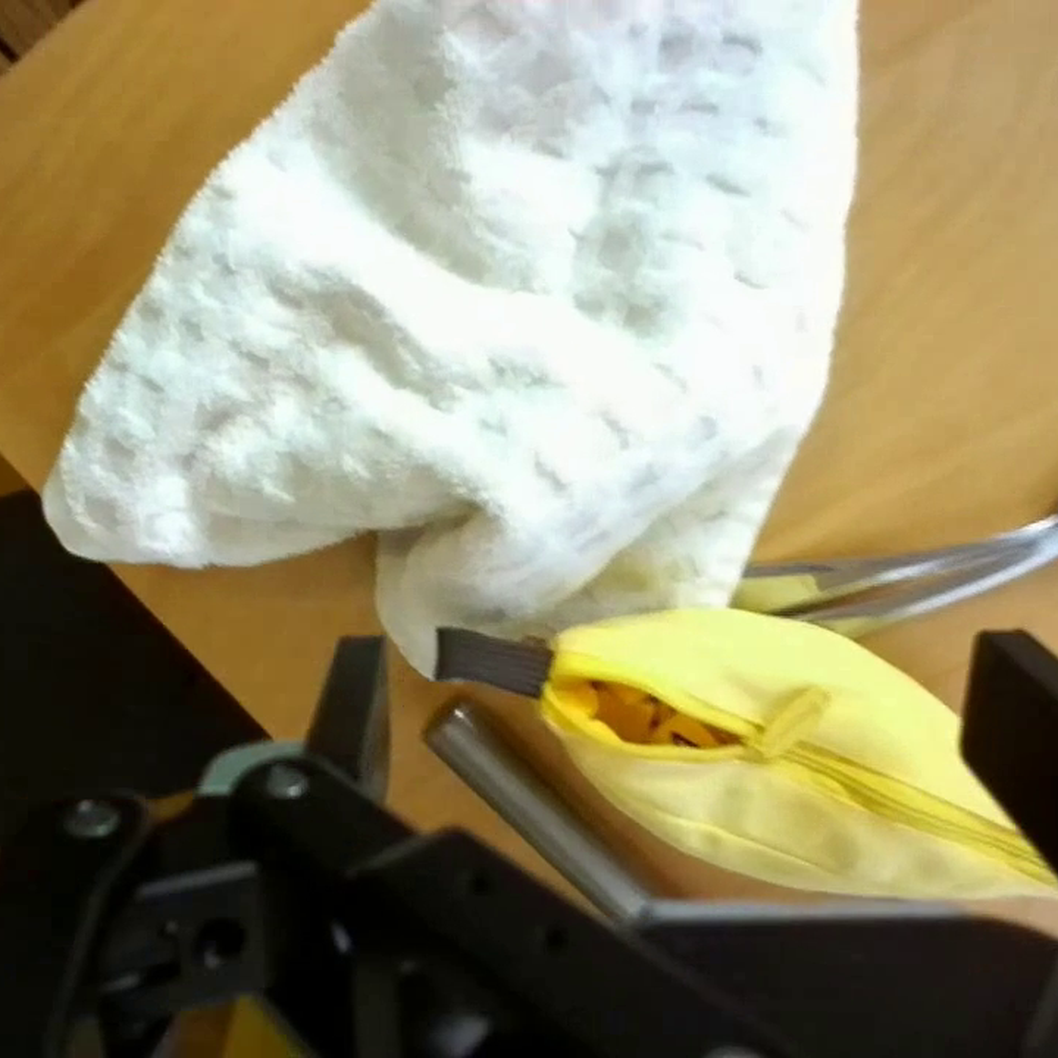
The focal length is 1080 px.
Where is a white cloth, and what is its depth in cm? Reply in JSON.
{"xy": [470, 347], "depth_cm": 27.1}
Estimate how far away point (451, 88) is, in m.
0.272
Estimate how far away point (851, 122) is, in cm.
27.7
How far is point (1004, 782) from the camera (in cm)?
14.9
